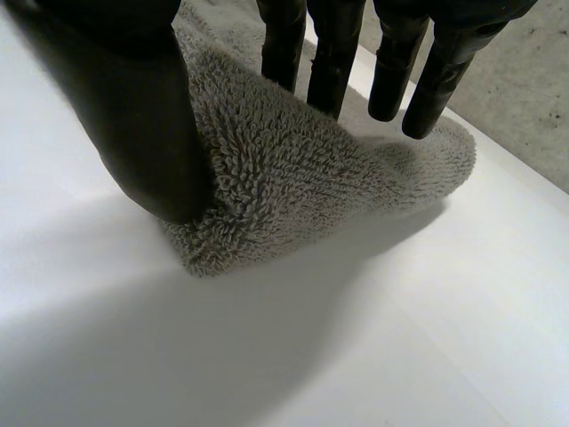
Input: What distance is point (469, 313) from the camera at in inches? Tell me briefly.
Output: Maybe 9.4 inches.
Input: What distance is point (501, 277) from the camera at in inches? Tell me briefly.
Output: Maybe 11.0 inches.
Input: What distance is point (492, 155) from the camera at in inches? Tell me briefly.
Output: Maybe 19.8 inches.
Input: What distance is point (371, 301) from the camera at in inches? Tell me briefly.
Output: Maybe 8.6 inches.
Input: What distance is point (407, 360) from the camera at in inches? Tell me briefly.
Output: Maybe 7.8 inches.
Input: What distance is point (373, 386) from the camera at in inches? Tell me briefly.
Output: Maybe 7.1 inches.
